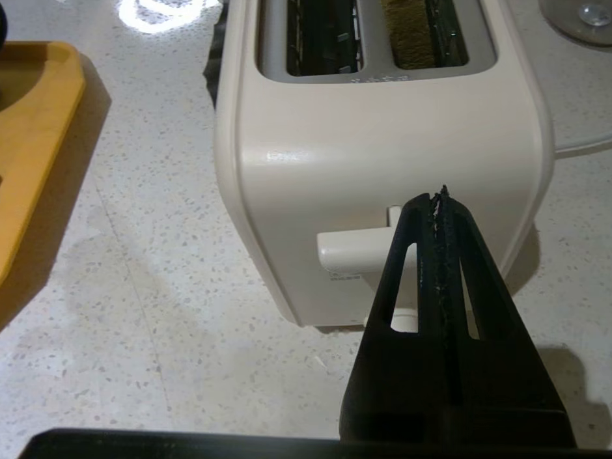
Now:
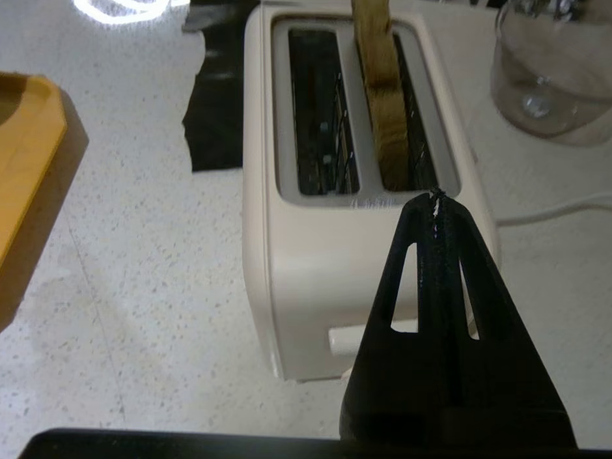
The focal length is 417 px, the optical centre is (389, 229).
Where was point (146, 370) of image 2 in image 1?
[181, 327]
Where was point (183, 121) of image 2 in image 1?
[204, 72]
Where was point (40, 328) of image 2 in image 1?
[73, 289]
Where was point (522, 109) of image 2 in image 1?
[579, 19]
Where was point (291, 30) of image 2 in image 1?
out of view
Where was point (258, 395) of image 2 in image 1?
[301, 348]
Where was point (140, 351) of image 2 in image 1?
[174, 308]
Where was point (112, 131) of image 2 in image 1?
[133, 89]
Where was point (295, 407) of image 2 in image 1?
[343, 360]
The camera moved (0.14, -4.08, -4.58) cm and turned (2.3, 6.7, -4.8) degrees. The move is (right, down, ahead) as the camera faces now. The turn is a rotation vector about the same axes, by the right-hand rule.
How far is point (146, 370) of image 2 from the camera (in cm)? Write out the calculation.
In image 1: (181, 327)
Lens distortion: small
With the camera's turn undone = (181, 327) rotated by (-2.3, -6.7, 4.8) degrees = (104, 331)
Shift in x = 104 - 146 = -42 px
Pixels from centre = 104 - 389 = -285 px
Depth = (focal length * move right - pixels from centre * move ahead) / shift = (417 * 0.14 - (-285) * (-4.58)) / (-42) = (58.38 - 1305.3) / (-42) = -1246.92 / (-42) = 29.7 cm
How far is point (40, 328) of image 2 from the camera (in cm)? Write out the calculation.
In image 1: (73, 289)
Lens distortion: small
With the camera's turn undone = (73, 289) rotated by (-2.3, -6.7, 4.8) degrees = (-19, 282)
Shift in x = -19 - 40 = -59 px
Pixels from centre = -19 - 389 = -408 px
Depth = (focal length * move right - pixels from centre * move ahead) / shift = (417 * 0.14 - (-408) * (-4.58)) / (-59) = (58.38 - 1868.64) / (-59) = -1810.26 / (-59) = 30.7 cm
